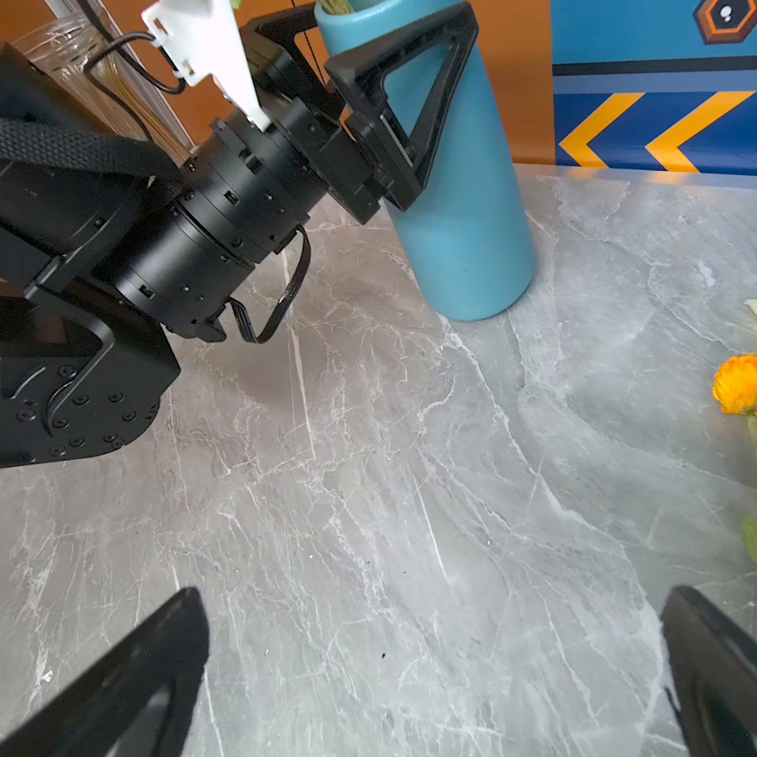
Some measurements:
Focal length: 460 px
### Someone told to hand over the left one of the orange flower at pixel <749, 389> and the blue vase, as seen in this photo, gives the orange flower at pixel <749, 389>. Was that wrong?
yes

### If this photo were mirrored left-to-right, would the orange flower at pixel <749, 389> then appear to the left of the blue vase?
yes

